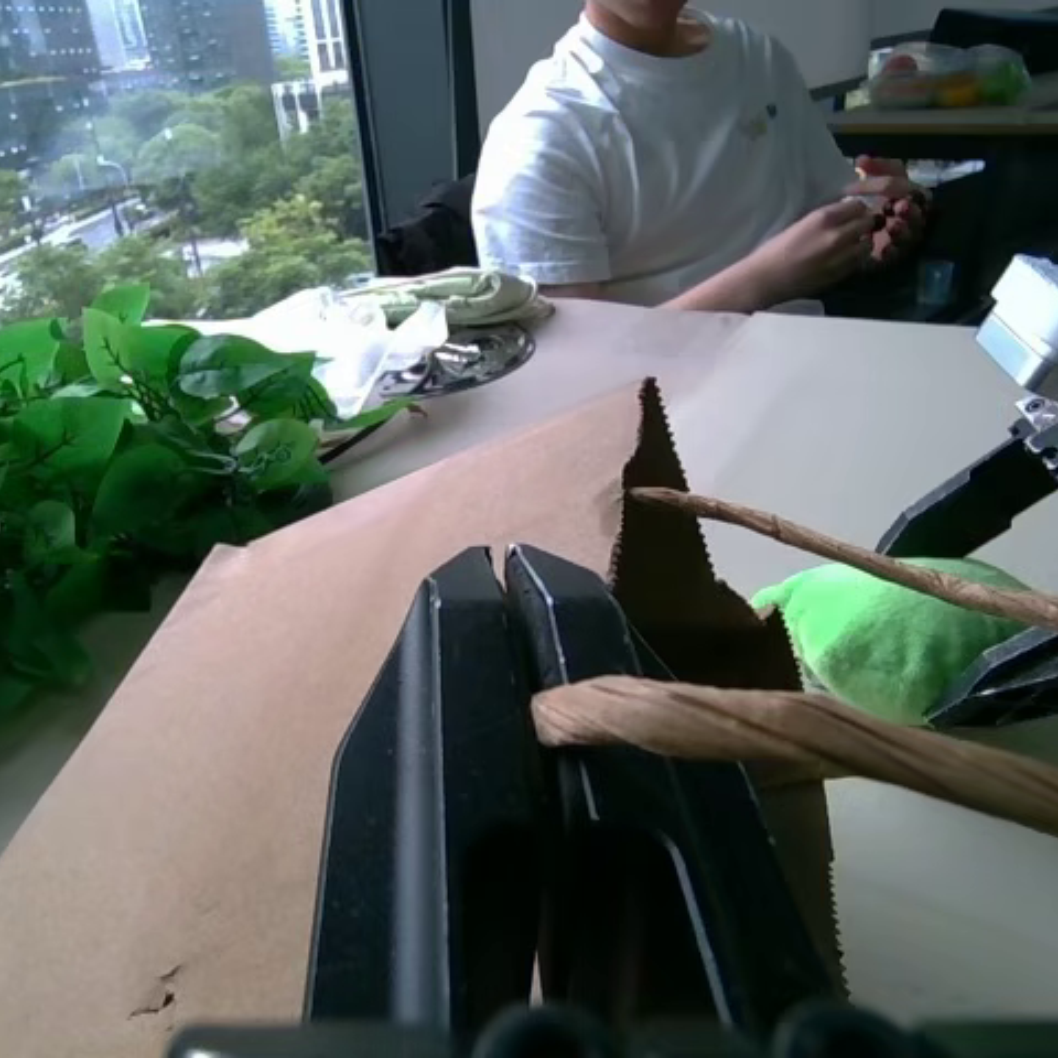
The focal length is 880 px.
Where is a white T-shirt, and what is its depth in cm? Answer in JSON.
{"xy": [635, 175], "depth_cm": 91.7}
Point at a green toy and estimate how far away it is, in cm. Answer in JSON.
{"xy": [880, 644], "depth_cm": 28.0}
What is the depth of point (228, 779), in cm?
14.6
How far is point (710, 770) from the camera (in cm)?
6.1
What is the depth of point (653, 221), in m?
0.928
